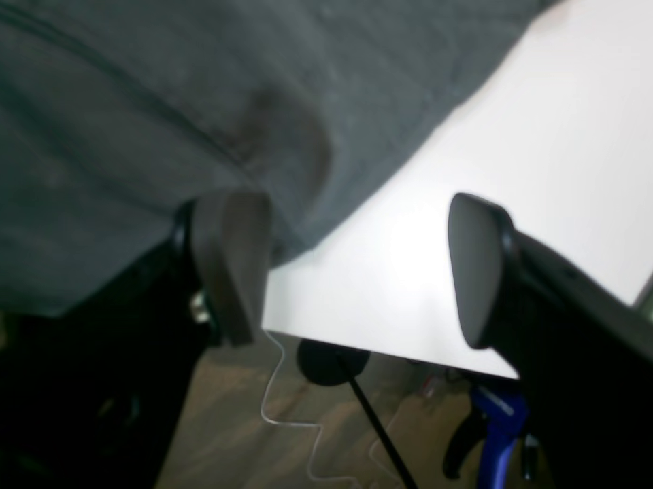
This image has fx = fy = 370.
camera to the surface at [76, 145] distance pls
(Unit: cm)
11.9 cm
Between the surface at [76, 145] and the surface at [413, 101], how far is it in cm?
11.5 cm
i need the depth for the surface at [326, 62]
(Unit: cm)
12.9 cm
